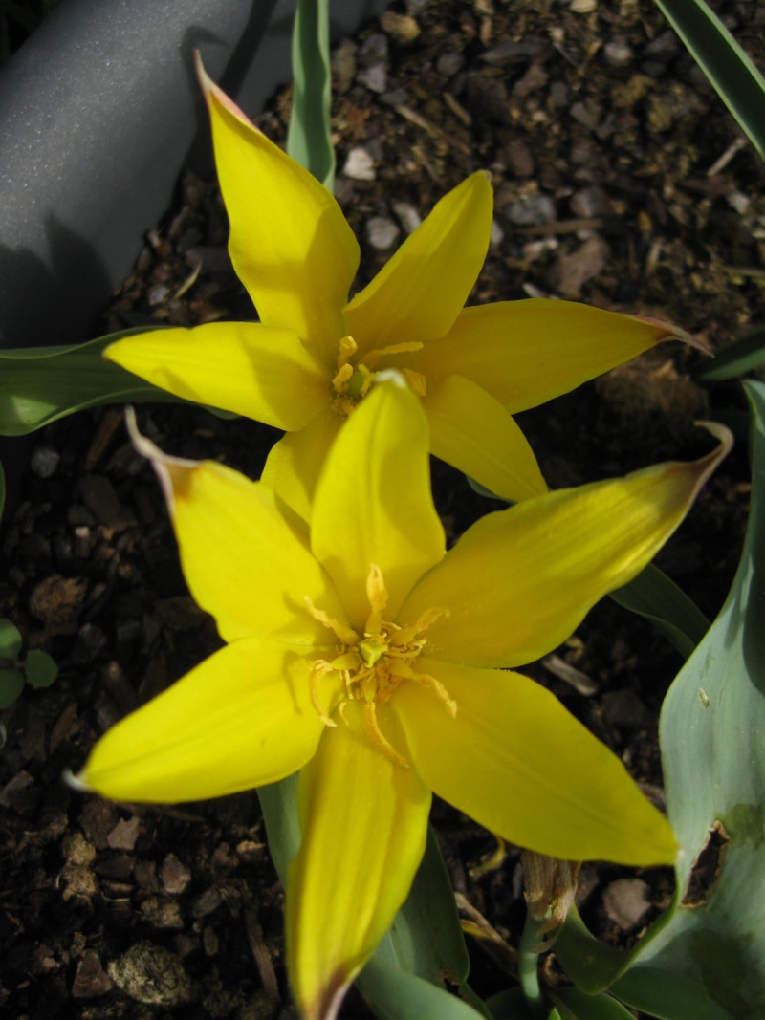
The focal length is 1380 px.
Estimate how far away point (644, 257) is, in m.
0.37
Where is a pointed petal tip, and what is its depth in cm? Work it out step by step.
Location: (156, 456)
Endpoints: (124, 409), (172, 500)
Span in the image = sqrt((172 - 124)**2 + (500 - 409)**2) = 103 px
Physical span ~ 1.5 cm
Distance from the camera = focal length * physical span / span in the image = 1380 * 1.5 / 103 = 20.1 cm
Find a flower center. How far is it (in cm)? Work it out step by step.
Location: (377, 661)
Endpoints: (377, 747), (379, 567)
Span in the image = sqrt((379 - 377)**2 + (747 - 567)**2) = 180 px
Physical span ~ 3.2 cm
Distance from the camera = focal length * physical span / span in the image = 1380 * 3.2 / 180 = 24.5 cm
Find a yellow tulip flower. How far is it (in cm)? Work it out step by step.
Location: (371, 325)
Endpoints: (110, 346), (689, 337)
Span in the image = sqrt((689 - 110)**2 + (346 - 337)**2) = 579 px
Physical span ~ 10.9 cm
Distance from the camera = focal length * physical span / span in the image = 1380 * 10.9 / 579 = 26.0 cm
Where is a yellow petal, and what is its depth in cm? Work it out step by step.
Location: (551, 563)
Endpoints: (428, 637), (729, 446)
Span in the image = sqrt((729 - 428)**2 + (637 - 446)**2) = 356 px
Physical span ~ 5.9 cm
Distance from the camera = focal length * physical span / span in the image = 1380 * 5.9 / 356 = 22.9 cm
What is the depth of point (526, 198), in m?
0.38
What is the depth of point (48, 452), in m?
0.34
